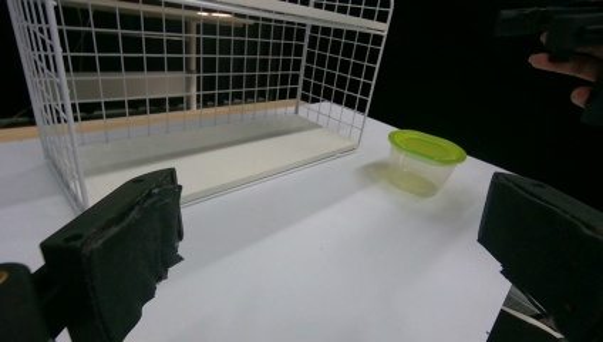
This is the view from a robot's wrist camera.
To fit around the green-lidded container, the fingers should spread 7.9 cm.
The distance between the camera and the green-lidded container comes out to 38.0 cm.
